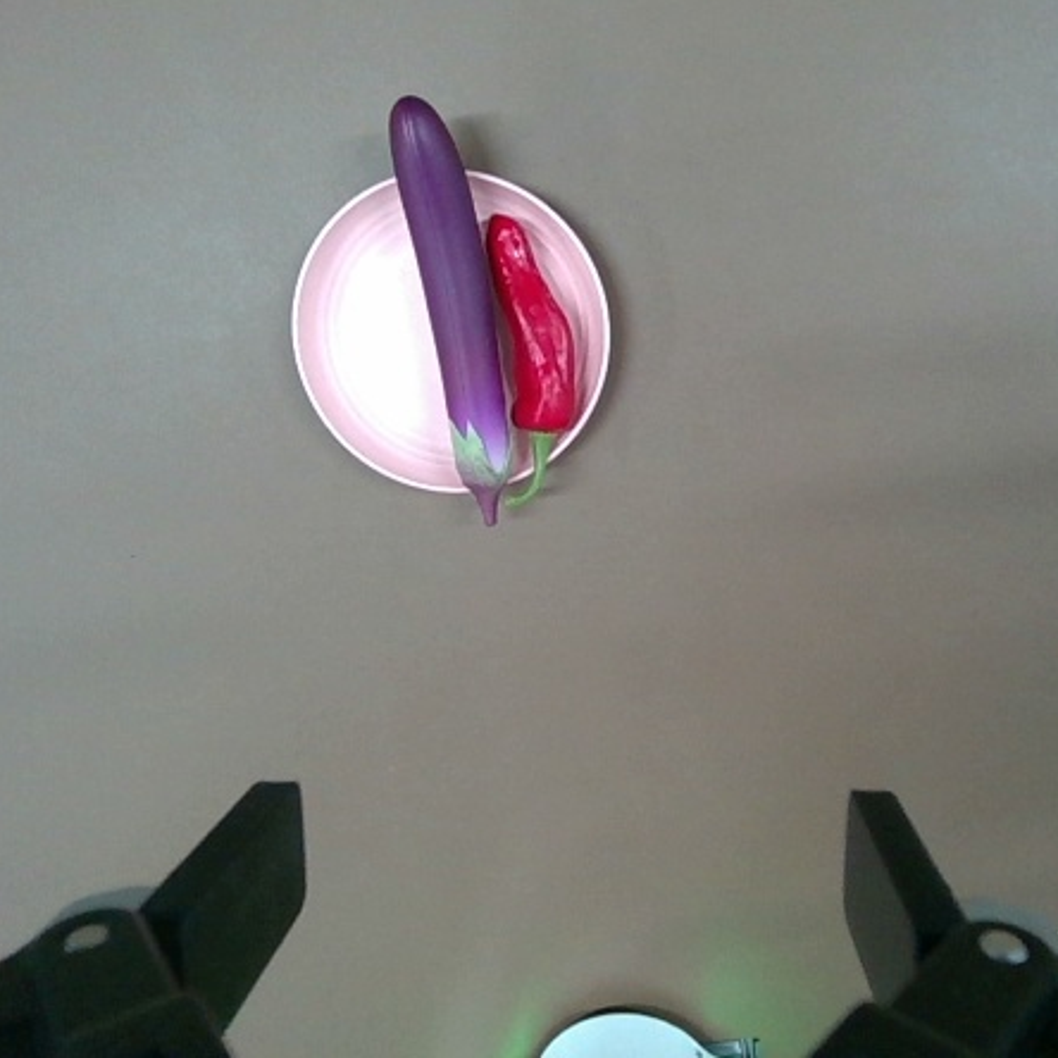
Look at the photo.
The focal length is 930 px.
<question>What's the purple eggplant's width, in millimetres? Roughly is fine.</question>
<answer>38 mm</answer>
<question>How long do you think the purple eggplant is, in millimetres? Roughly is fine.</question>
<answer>229 mm</answer>
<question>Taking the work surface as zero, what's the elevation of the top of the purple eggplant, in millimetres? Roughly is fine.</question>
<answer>67 mm</answer>
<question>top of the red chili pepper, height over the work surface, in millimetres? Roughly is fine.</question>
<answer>46 mm</answer>
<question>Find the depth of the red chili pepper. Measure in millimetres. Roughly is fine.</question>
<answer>562 mm</answer>
